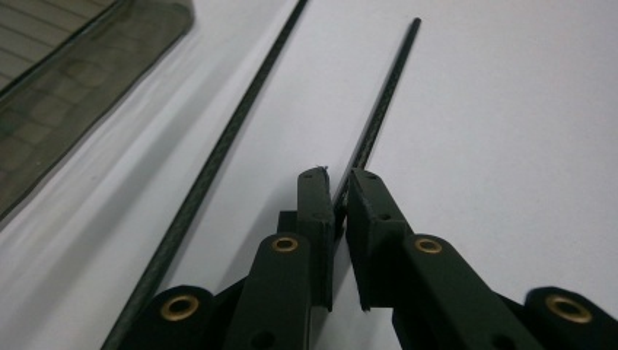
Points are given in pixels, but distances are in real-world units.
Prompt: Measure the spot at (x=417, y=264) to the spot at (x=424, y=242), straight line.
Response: Approximately 0.3 in.

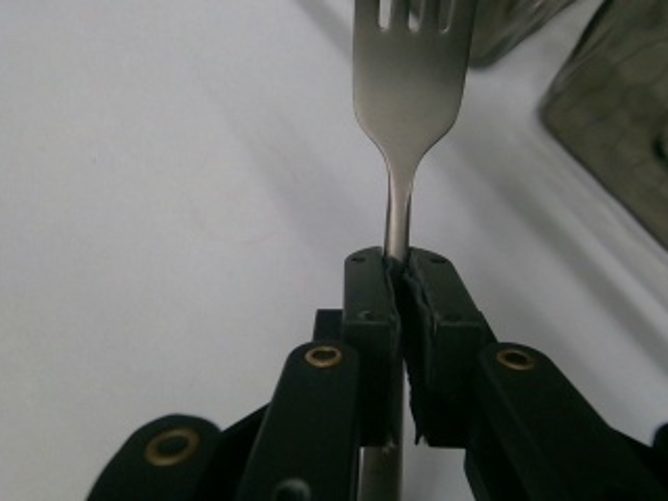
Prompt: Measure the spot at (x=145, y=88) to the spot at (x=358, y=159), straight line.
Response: Approximately 3.4 in.

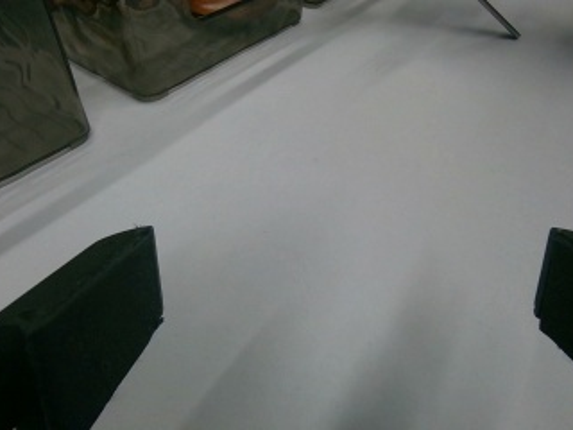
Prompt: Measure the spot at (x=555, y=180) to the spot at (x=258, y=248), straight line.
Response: Approximately 6.5 in.

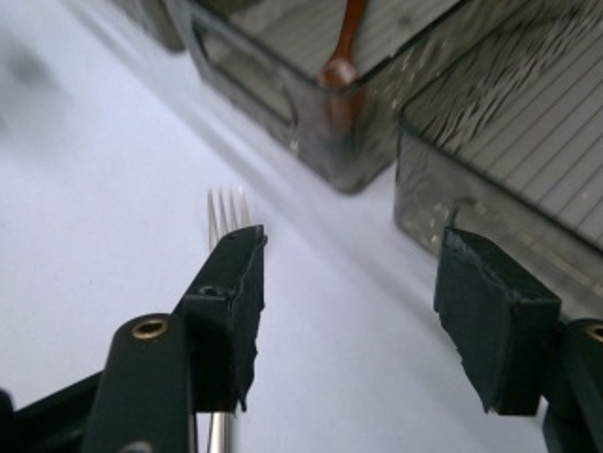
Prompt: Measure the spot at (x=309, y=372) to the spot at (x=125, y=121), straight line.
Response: Approximately 8.1 in.

